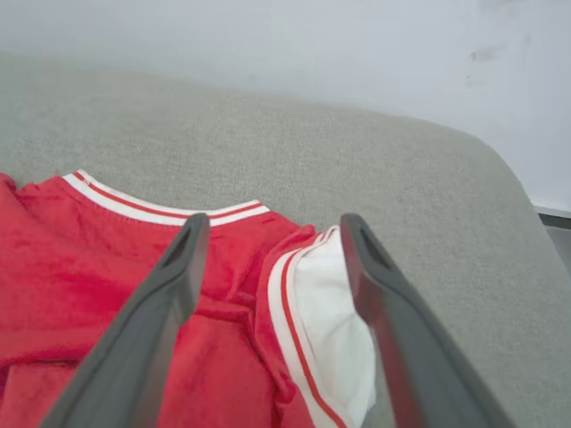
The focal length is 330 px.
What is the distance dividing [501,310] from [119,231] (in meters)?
0.290

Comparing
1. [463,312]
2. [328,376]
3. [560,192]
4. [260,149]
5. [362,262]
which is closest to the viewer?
[362,262]

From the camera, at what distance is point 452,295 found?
256 mm

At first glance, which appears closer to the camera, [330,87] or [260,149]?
[260,149]

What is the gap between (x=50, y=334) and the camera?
0.159m

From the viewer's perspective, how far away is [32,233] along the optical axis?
19.7 cm

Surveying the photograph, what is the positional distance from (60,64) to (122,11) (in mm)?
180

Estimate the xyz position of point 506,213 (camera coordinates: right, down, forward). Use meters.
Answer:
(0.218, -0.001, 0.331)

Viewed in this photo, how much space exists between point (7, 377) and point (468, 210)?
0.357 metres

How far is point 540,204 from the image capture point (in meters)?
0.770

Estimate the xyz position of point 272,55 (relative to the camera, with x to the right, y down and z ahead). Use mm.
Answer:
(-20, -250, 511)

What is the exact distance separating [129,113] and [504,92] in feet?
1.894

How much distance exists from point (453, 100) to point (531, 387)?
47.0cm

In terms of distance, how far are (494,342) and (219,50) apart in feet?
1.666

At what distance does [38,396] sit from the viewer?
0.138m

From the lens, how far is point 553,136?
615mm

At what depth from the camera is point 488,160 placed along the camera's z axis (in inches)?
15.28

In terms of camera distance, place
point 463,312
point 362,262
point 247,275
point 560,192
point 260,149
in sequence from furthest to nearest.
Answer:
point 560,192
point 260,149
point 463,312
point 247,275
point 362,262

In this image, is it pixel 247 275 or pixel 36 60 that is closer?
pixel 247 275

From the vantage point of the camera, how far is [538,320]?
264 mm

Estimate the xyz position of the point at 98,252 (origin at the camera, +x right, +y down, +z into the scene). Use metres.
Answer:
(-0.117, 0.024, 0.201)

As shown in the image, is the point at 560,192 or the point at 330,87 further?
the point at 560,192

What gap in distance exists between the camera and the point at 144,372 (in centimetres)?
6.3
